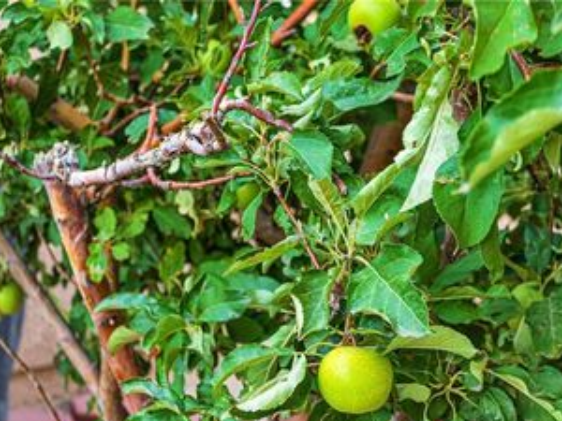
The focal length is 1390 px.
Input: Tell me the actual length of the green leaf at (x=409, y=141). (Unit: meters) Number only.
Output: 0.130
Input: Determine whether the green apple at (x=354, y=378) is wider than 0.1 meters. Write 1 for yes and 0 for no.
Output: 0
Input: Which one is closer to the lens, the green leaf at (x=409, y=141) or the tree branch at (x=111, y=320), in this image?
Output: green leaf
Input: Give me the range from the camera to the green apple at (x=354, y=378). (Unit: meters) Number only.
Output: 1.104
